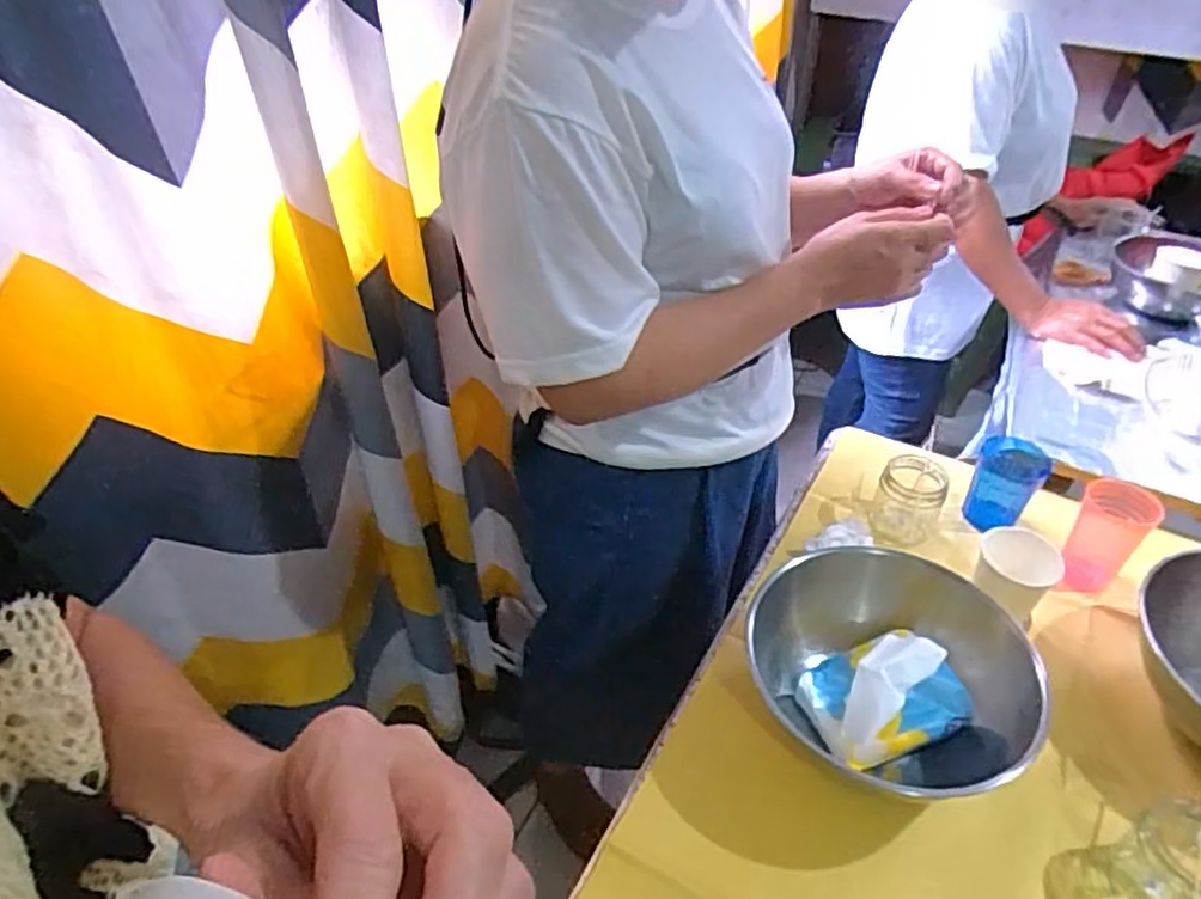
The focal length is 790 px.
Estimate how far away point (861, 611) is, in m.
0.66
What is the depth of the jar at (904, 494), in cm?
88.1
